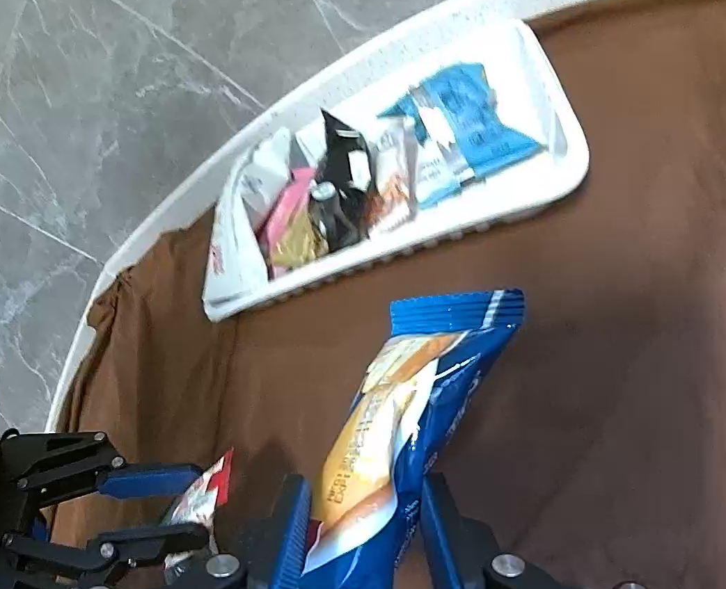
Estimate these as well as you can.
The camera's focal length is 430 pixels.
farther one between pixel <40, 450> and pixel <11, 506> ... pixel <40, 450>
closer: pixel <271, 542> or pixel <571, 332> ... pixel <271, 542>
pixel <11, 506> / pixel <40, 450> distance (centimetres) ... 4.6
